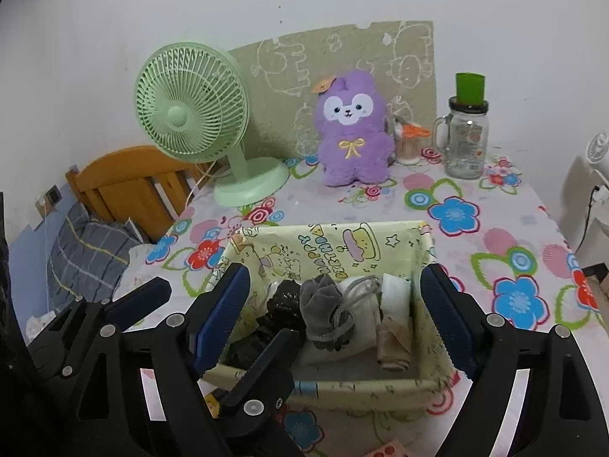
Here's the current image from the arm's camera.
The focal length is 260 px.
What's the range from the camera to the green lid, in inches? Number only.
13.6
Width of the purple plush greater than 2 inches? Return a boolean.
True
